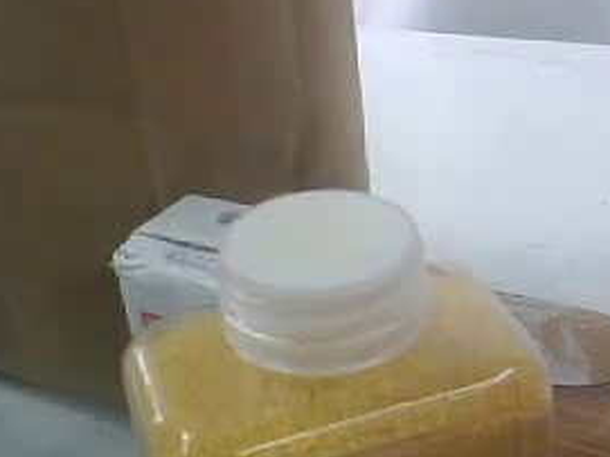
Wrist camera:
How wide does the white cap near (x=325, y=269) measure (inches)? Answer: 1.5 inches
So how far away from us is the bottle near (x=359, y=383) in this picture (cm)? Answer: 21.2 centimetres
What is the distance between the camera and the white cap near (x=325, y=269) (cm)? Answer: 20.7 centimetres
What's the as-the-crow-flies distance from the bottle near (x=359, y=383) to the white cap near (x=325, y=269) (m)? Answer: 0.023 metres
